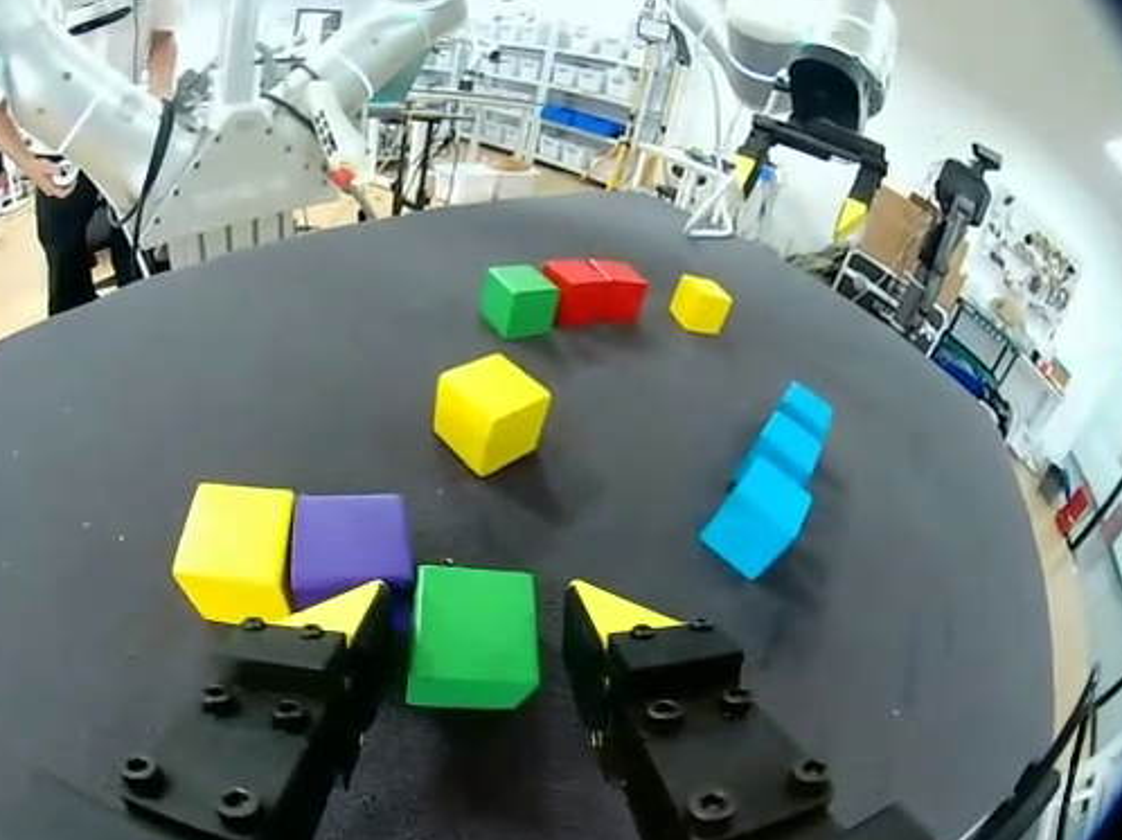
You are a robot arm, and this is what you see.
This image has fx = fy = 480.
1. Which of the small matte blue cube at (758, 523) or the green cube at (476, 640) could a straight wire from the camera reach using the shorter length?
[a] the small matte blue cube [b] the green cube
b
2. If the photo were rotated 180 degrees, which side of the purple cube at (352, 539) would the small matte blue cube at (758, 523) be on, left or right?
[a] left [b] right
a
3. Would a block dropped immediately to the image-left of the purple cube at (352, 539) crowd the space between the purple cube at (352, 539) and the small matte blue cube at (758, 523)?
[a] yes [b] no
b
